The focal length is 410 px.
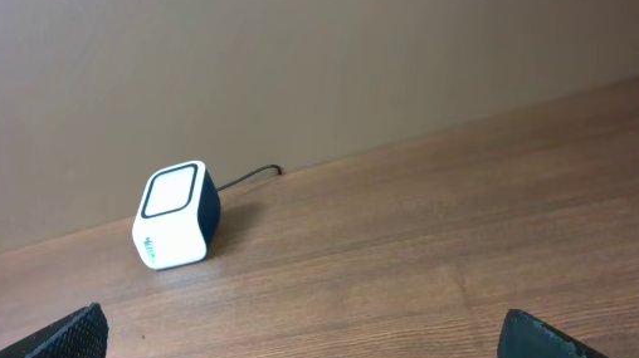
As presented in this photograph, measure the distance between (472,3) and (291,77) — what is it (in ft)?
0.845

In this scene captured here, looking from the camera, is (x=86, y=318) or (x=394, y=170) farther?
(x=394, y=170)

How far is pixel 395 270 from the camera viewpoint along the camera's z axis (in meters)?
0.378

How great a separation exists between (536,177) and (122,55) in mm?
555

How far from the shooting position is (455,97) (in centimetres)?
59.5

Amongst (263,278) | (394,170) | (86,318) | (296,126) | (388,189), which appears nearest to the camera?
(86,318)

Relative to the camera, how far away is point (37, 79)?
1.912ft

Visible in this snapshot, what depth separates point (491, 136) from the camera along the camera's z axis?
555mm

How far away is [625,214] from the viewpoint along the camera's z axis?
0.355m

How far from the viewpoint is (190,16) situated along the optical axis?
54.4 centimetres

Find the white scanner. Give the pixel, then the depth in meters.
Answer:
(172, 215), 0.483 meters

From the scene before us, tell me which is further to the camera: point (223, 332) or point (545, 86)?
point (545, 86)

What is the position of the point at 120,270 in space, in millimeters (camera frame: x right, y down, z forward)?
(-269, 124, 538)

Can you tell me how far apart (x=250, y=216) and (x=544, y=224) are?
350 millimetres

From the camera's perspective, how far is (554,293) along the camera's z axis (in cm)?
30.6

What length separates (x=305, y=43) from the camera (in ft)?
1.836

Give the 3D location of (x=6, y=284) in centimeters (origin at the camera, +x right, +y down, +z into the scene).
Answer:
(-48.7, 16.5, 61.1)

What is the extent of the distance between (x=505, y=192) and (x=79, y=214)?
66.7 centimetres
